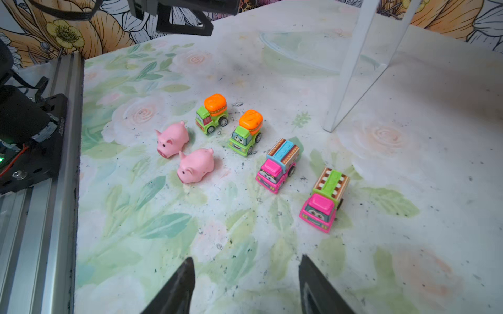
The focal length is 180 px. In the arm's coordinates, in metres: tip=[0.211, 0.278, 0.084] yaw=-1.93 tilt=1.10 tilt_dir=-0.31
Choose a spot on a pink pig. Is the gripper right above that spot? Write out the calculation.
Pink pig: pixel (171, 140)
Spot straight below the gripper: (253, 281)
Error right in the picture ≈ -0.098 m
Error up in the picture ≈ 0.142 m
Picture right, in the arm's axes = (cos(yaw), sin(yaw)) = (cos(-1.93), sin(-1.93)) = (-0.352, -0.936)
Picture up, in the arm's axes = (-sin(yaw), cos(yaw)) = (0.936, -0.352)
Move = error right * picture right + error up * picture up = -0.098 * (-0.352, -0.936) + 0.142 * (0.936, -0.352) = (0.167, 0.042) m
Goal = tip + move = (0.211, 0.278) + (0.167, 0.042) = (0.378, 0.320) m
Length of the move = sqrt(0.167^2 + 0.042^2) = 0.172 m
Lined up (within 0.02 m)? 0.172 >= 0.02, so no
